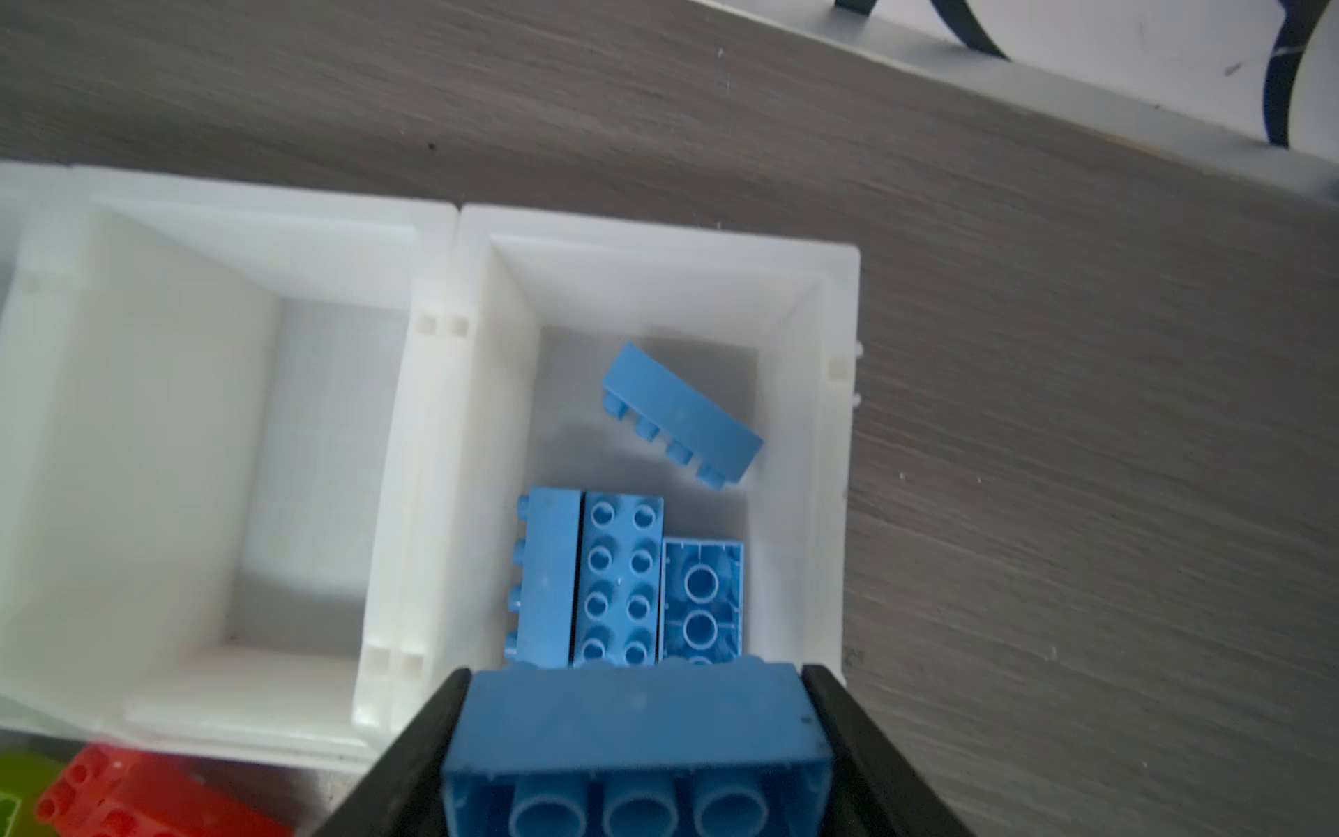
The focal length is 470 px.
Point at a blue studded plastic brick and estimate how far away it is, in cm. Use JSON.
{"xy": [537, 745], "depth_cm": 6.8}
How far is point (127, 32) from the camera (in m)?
0.237
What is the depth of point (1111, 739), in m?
0.198
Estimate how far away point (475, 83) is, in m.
0.234
